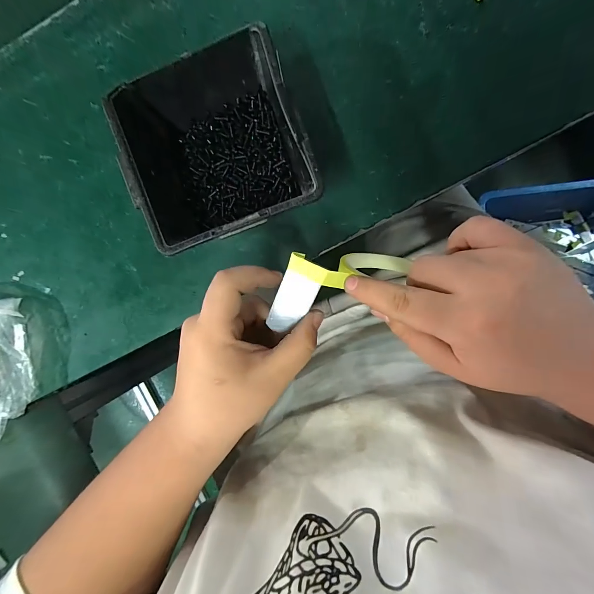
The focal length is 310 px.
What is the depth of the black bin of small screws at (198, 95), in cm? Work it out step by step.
Endpoints: (177, 59), (243, 231)
Actual span ≈ 13.7 cm
Span in pixels = √((243 - 177)² + (231 - 59)²) = 184 px
Distance from the camera = focal length · actual span / span in pixels = 310 · 13.7 / 184 = 23.1 cm
